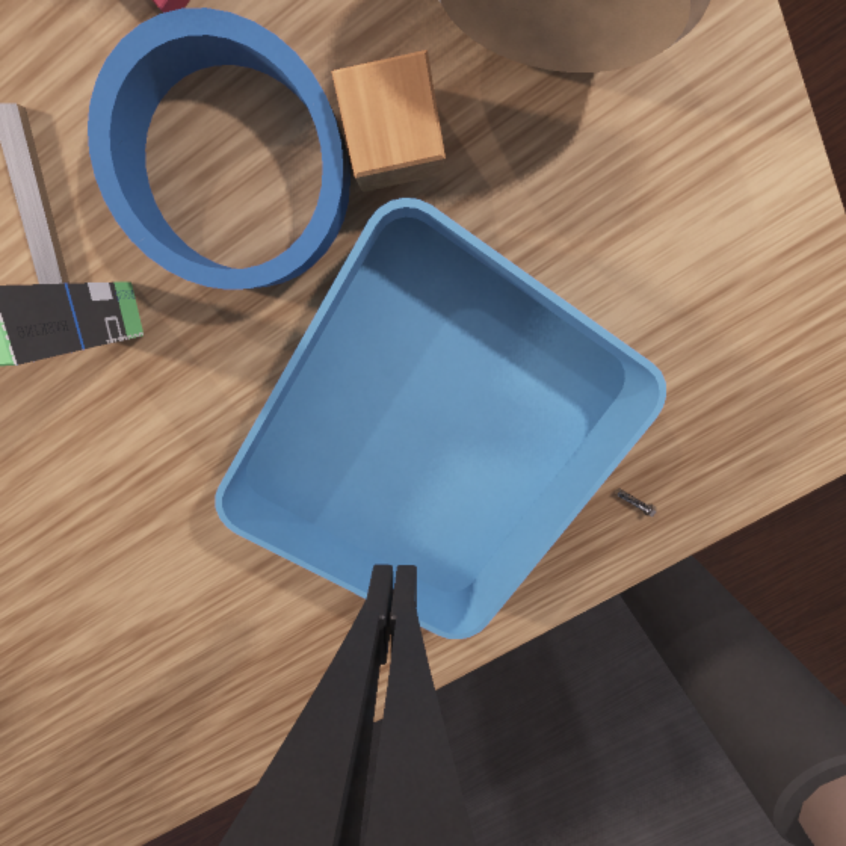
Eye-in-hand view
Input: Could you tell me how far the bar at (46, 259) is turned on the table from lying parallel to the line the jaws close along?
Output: 88°.
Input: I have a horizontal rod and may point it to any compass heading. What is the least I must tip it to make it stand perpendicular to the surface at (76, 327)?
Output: 0°.
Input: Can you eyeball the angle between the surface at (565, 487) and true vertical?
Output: 0°.
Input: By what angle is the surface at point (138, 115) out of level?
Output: 90°.
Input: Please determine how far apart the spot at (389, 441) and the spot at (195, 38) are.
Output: 169 millimeters.
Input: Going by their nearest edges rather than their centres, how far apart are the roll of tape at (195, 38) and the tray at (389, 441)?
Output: 12 millimeters.
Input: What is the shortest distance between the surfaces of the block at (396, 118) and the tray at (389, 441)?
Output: 10 millimeters.
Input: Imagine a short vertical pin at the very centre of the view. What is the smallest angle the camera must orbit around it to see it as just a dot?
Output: 18°.
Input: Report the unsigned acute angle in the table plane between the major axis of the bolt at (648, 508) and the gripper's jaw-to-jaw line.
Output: 31°.
